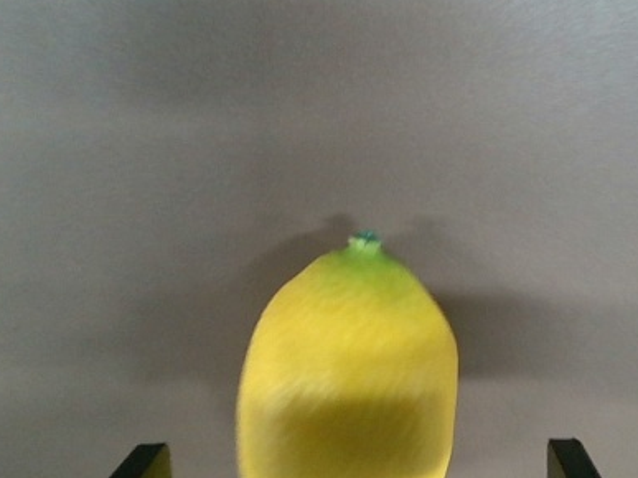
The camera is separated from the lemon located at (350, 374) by 15 cm.
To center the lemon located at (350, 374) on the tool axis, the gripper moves 0 cm to the left and 2 cm up.
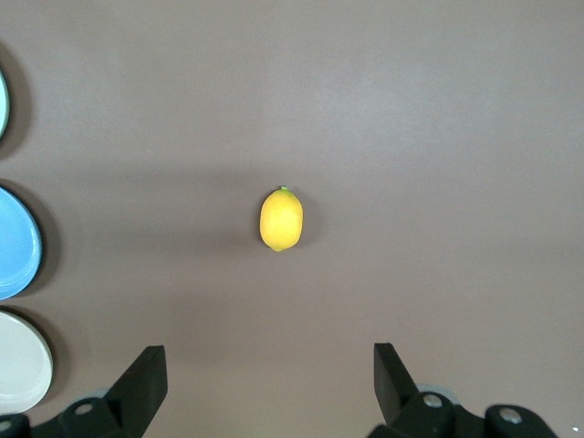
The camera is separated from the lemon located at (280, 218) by 48 cm.
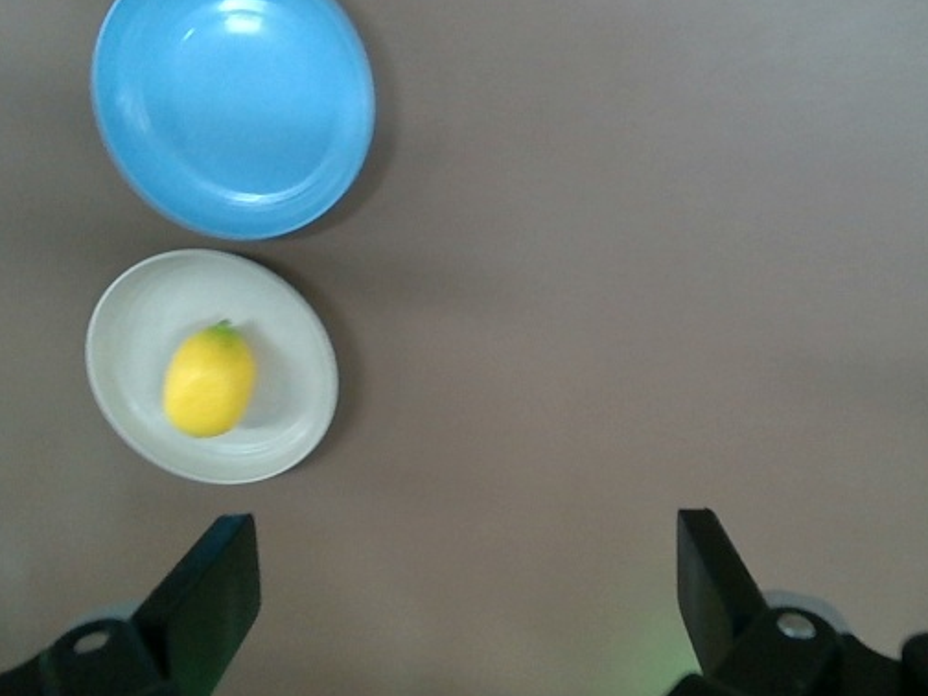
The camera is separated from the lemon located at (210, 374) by 51 cm.
